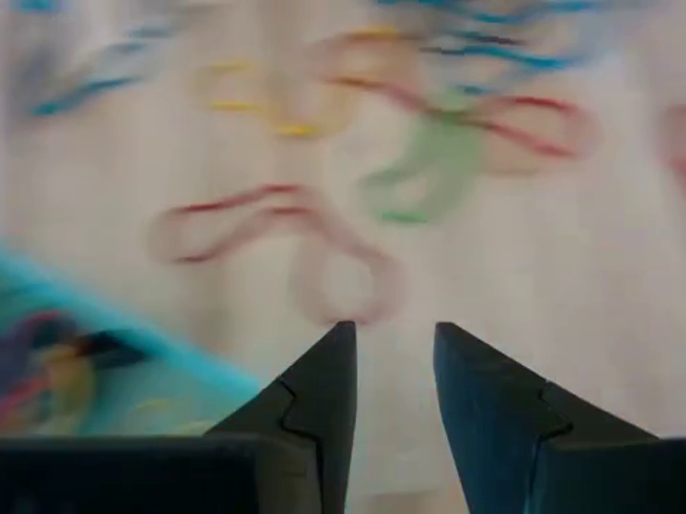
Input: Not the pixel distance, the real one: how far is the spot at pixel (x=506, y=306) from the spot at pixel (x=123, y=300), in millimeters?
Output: 192 mm
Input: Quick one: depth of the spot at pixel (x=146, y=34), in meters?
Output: 0.280 m
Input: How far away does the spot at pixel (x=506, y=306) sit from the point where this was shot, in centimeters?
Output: 21.8 cm
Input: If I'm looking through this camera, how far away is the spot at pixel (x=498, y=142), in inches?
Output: 9.4 in
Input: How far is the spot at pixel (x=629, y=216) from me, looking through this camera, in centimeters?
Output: 22.2 cm
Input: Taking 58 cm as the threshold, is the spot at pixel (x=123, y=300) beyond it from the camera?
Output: No
